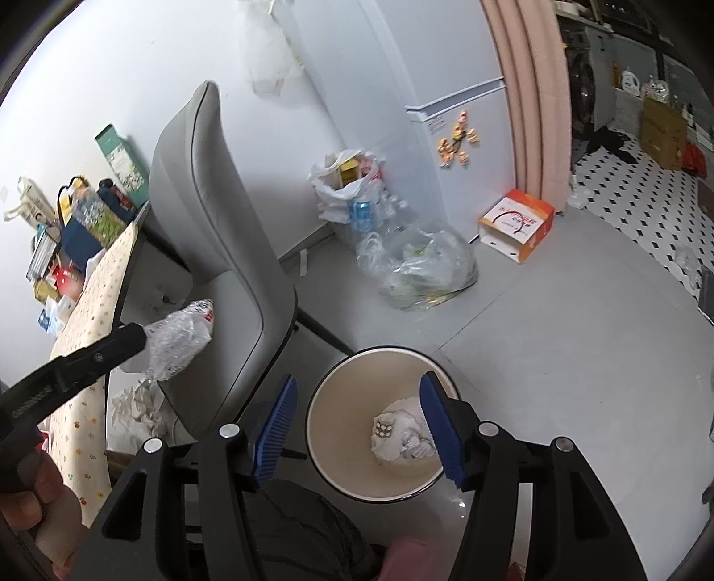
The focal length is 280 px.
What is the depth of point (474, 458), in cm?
6.8
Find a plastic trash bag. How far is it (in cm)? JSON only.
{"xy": [422, 263], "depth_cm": 79.2}
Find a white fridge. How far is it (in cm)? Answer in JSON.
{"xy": [395, 71], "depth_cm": 49.3}
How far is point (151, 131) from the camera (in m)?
0.63
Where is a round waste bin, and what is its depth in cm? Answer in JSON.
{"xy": [370, 380], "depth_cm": 49.8}
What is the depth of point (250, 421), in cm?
8.3
